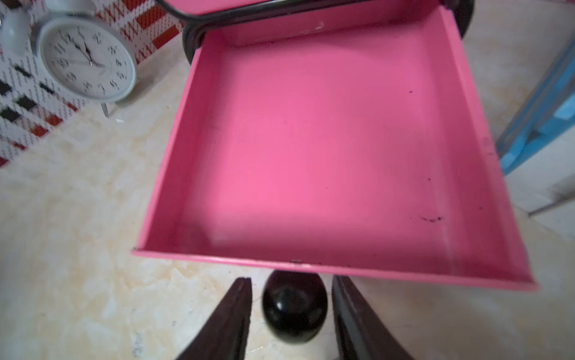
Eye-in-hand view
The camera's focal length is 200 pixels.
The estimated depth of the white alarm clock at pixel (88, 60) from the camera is 0.29 m.
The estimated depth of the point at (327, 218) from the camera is 0.12 m.
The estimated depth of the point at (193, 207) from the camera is 0.14 m.
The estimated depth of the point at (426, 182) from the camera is 0.11 m.
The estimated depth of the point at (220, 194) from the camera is 0.14 m.
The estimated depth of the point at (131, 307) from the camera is 0.18 m.
